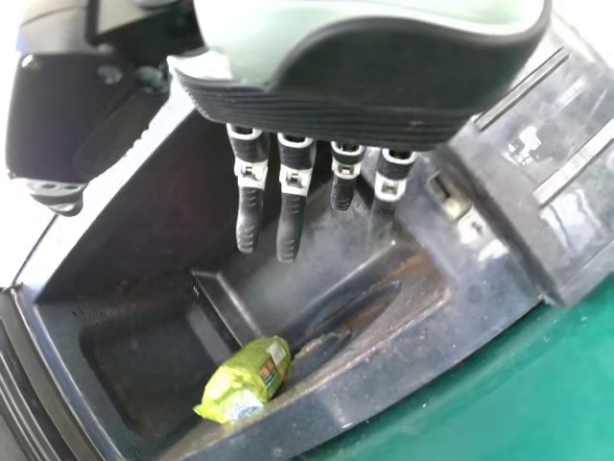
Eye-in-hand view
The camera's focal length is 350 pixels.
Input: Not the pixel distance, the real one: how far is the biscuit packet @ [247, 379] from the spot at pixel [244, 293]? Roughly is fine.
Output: ~29 centimeters
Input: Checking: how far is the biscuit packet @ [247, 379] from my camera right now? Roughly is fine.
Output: Approximately 26 centimeters.
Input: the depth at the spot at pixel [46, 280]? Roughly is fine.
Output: It's 24 centimeters away.
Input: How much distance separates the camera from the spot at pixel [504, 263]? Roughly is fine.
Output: About 17 centimeters.
